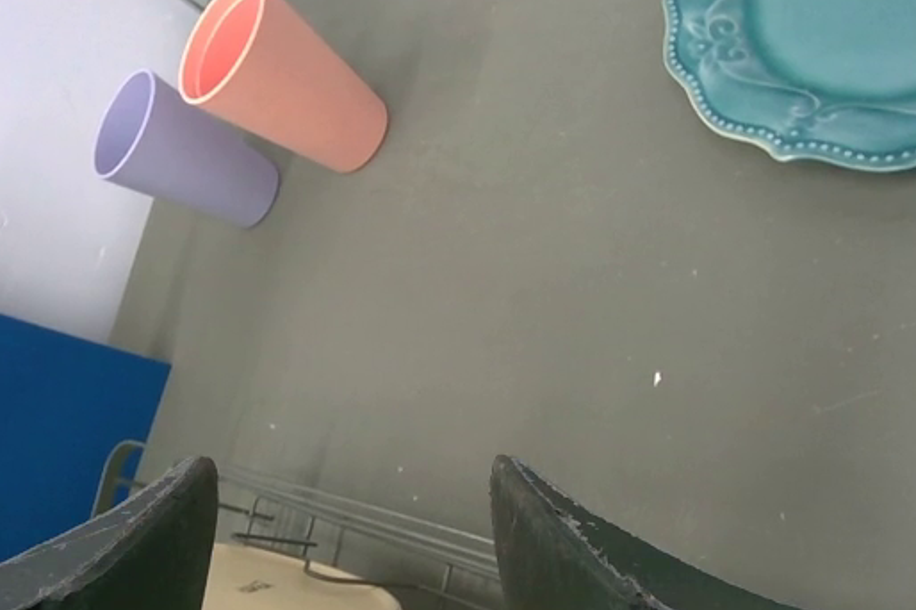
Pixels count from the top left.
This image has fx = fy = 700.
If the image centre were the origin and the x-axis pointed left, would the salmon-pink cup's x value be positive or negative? positive
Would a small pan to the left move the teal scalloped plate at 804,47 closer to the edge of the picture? yes
